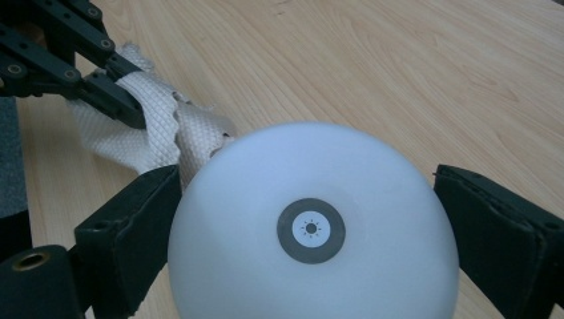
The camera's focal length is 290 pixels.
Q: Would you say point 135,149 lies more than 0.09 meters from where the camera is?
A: yes
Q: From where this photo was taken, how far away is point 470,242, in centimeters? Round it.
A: roughly 8 centimeters
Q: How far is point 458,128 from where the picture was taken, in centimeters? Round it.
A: roughly 25 centimeters
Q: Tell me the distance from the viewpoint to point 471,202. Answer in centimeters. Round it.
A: roughly 8 centimeters
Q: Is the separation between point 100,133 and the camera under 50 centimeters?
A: yes
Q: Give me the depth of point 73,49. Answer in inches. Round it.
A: roughly 7 inches
